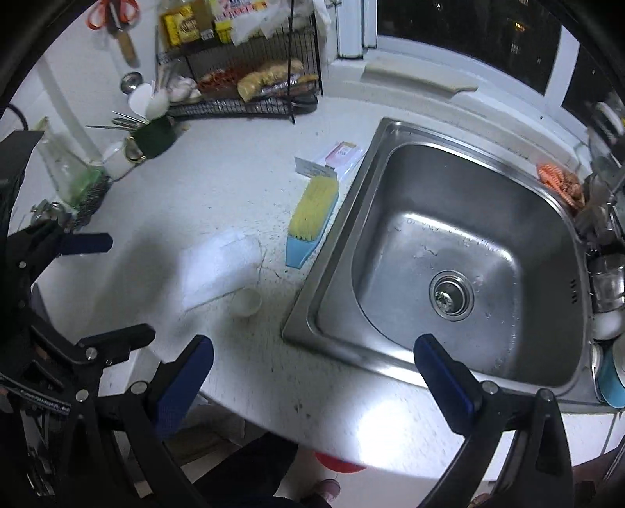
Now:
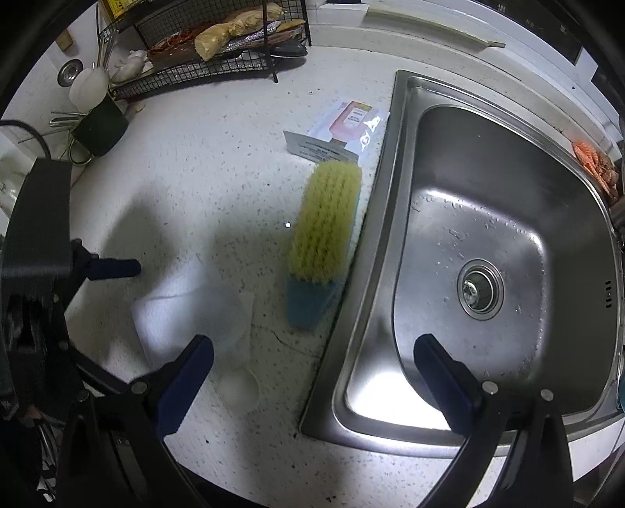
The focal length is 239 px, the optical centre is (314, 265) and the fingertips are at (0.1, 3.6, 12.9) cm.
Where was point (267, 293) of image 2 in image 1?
[274, 249]
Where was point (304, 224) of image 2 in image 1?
[299, 208]
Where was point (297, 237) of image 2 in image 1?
[295, 214]
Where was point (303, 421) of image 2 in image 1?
[284, 330]
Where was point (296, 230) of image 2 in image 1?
[295, 211]
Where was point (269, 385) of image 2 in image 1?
[266, 303]
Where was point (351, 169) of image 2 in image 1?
[331, 181]
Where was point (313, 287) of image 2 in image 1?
[302, 242]
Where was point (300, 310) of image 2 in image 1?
[293, 255]
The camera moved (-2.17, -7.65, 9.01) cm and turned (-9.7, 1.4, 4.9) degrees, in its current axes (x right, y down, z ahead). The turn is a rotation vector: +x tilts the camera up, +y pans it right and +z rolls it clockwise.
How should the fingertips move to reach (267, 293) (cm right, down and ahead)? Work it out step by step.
Match in image 1: (274, 249)
Lens distortion: small
With the camera's turn undone = (274, 249) rotated by (9.7, -1.4, -4.9) degrees = (264, 211)
Shift in y = 211 - 293 = -82 px
Pixels from centre = 211 - 265 = -54 px
Depth = (focal length * move down - pixels from centre * move ahead) / shift = (239 * (-7.65) - (-54) * 9.01) / (-82) = (-1828.35 - (-486.54)) / (-82) = -1341.81 / (-82) = 16.4 cm
Right of the camera = (x - centre x) * depth / focal length = (267 - 314) * 16.4 / 239 = -3.2 cm
Down from the camera = (y - centre y) * depth / focal length = (293 - 265) * 16.4 / 239 = 1.9 cm
From the fingertips = (right, down, depth) - fingertips = (-3.2, 1.9, 16.4) - (0.1, 3.6, 12.9) = (-3.3, -1.7, 3.5) cm
Would the fingertips close on that exact spot? no
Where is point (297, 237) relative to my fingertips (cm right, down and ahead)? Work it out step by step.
Match in image 1: (295, 214)
Lens distortion: small
With the camera's turn undone = (295, 214) rotated by (9.7, -1.4, -4.9) degrees = (282, 172)
Shift in y = 172 - 237 = -65 px
Pixels from centre = 172 - 265 = -93 px
Depth = (focal length * move down - pixels from centre * move ahead) / shift = (239 * (-7.65) - (-93) * 9.01) / (-65) = (-1828.35 - (-837.93)) / (-65) = -990.42 / (-65) = 15.2 cm
Right of the camera = (x - centre x) * depth / focal length = (297 - 314) * 15.2 / 239 = -1.1 cm
Down from the camera = (y - centre y) * depth / focal length = (237 - 265) * 15.2 / 239 = -1.8 cm
From the fingertips = (right, down, depth) - fingertips = (-1.1, -1.8, 15.2) - (0.1, 3.6, 12.9) = (-1.2, -5.4, 2.3) cm
Would the fingertips close on that exact spot? no
